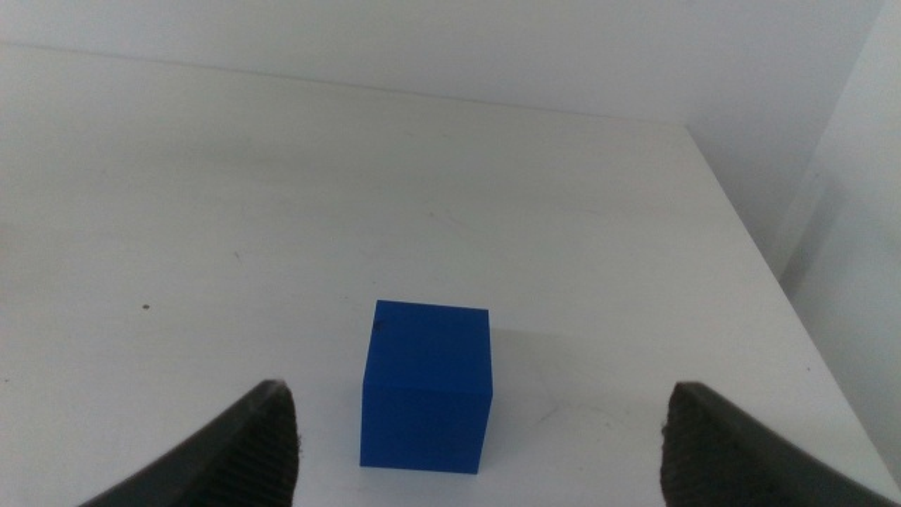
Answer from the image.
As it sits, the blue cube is 0.05 m tall.
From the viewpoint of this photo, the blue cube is 0.24 m away.
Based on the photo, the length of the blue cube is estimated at 0.07 m.
